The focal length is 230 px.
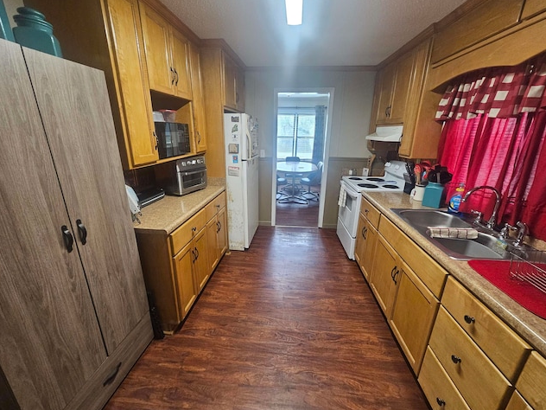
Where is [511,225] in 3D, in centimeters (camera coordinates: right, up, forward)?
(148, -13, 140)

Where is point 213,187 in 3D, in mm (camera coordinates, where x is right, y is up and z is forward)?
(-680, 203, 2624)

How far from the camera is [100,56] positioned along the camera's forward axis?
51.8 inches

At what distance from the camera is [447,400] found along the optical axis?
1110 mm

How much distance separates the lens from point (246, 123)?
8.35ft

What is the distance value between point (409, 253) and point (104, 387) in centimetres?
200

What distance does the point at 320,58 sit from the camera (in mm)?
2719

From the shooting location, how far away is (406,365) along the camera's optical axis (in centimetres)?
156

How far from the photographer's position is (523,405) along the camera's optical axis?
76 cm

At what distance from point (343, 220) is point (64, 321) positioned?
2877 mm

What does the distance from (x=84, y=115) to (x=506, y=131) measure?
8.10 ft

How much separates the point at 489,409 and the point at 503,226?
1.12 meters

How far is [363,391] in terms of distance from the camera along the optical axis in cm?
139

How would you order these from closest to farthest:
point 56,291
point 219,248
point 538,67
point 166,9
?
point 56,291, point 538,67, point 166,9, point 219,248

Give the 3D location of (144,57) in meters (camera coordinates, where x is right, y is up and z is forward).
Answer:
(-0.88, 1.01, 1.57)

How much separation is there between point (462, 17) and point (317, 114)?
4.92 metres

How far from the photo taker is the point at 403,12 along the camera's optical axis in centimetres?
168

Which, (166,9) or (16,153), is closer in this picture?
(16,153)

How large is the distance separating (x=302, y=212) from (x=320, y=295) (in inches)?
94.7

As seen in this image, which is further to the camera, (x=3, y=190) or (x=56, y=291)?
(x=56, y=291)

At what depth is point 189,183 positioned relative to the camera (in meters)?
2.27

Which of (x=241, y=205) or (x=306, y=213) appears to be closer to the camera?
(x=241, y=205)

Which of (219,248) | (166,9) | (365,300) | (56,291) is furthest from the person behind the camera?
(219,248)
